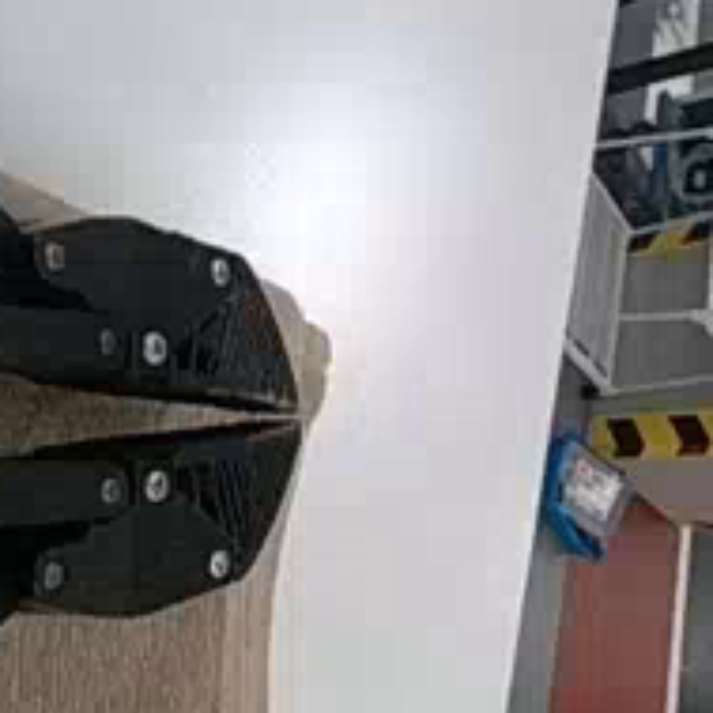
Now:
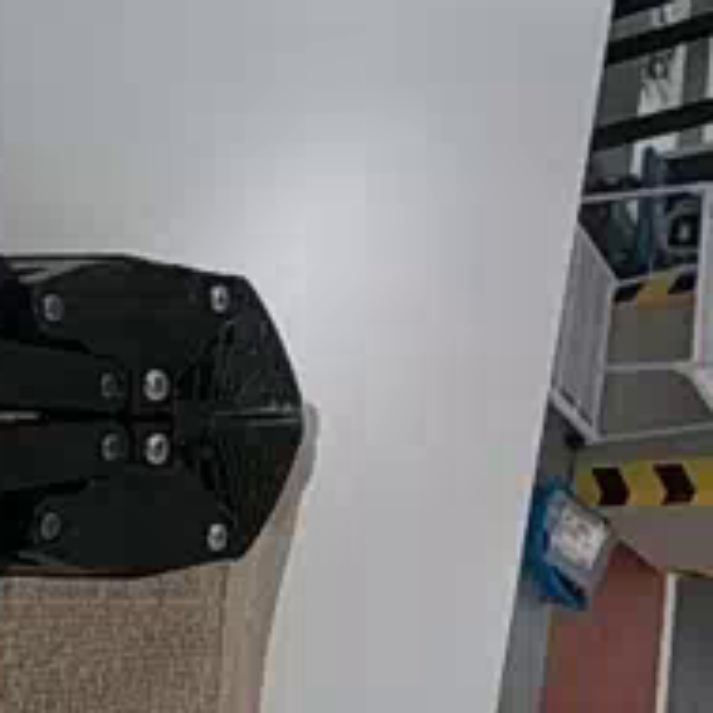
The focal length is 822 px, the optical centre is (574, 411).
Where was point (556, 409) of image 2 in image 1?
[571, 361]
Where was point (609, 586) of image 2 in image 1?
[624, 538]
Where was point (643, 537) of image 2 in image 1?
[658, 489]
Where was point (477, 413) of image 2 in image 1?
[492, 348]
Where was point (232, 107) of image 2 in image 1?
[222, 7]
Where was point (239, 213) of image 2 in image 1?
[234, 124]
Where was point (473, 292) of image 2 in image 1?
[487, 221]
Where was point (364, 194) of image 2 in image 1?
[369, 110]
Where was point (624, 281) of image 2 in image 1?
[638, 229]
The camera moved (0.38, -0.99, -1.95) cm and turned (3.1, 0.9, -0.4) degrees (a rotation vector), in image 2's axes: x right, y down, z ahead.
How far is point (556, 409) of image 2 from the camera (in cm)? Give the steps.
In image 1: (571, 361)
Lens distortion: small
Corrected for the turn = (571, 361) rotated by (-3.1, -0.9, 0.4) degrees = (558, 405)
Parallax in y = 405 − 409 = -4 px, too small to triangulate
Estimated depth ≈ 224.8 cm
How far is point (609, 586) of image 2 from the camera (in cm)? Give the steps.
In image 1: (624, 538)
Lens distortion: small
Corrected for the turn = (624, 538) rotated by (-3.1, -0.9, 0.4) degrees = (610, 584)
Parallax in y = 584 − 586 = -2 px, too small to triangulate
Estimated depth ≈ 258.3 cm
